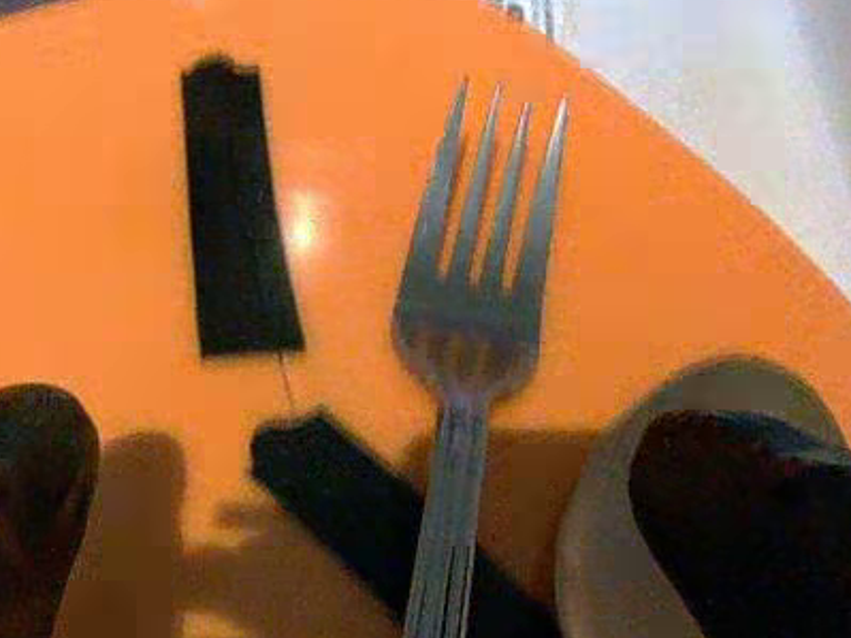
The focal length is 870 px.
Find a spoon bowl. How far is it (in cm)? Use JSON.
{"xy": [651, 570], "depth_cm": 10.2}
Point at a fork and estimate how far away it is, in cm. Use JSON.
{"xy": [459, 506], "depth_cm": 11.3}
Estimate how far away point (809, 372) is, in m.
0.125
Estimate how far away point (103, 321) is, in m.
0.133
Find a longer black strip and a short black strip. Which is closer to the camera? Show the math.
Longer black strip: at (361, 506), depth ~ 11.7 cm
Short black strip: at (237, 208), depth ~ 14.5 cm
Depths: 11.7 < 14.5
Closer to the camera: longer black strip
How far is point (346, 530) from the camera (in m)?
0.115
